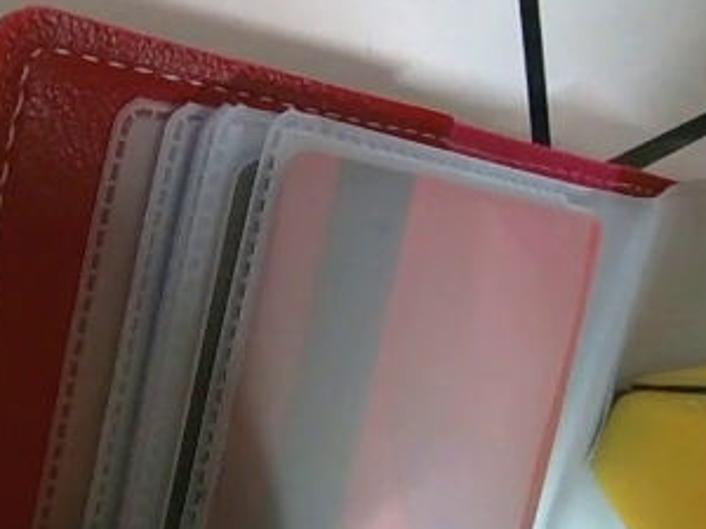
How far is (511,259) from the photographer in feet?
0.377

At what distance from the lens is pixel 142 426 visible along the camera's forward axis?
89mm

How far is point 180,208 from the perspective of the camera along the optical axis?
8.8 centimetres

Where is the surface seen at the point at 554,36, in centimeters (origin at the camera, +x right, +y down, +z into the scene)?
(2.7, -3.1, 13.3)

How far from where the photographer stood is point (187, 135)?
0.285 feet

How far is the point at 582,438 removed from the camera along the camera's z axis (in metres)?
0.147

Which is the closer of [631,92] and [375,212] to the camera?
[375,212]

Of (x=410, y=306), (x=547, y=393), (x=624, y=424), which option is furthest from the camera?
(x=624, y=424)

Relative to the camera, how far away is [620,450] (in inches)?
5.79

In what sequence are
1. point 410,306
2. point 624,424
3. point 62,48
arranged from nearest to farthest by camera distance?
point 62,48, point 410,306, point 624,424

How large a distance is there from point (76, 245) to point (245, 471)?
2.9 centimetres

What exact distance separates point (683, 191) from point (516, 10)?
46mm

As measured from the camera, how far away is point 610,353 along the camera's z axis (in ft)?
0.483

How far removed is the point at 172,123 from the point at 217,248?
13mm

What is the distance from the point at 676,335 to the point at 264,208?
93 millimetres

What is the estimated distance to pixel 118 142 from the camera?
85 millimetres

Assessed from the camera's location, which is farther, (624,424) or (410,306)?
(624,424)

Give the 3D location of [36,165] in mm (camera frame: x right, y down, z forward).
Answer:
(-29, -9, 81)

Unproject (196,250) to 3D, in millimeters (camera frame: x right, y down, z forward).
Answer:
(-15, -1, 87)

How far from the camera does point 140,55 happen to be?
87 mm

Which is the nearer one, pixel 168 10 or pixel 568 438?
pixel 168 10

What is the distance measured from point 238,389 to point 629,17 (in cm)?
8.8

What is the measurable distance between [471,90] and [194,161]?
5.0 cm
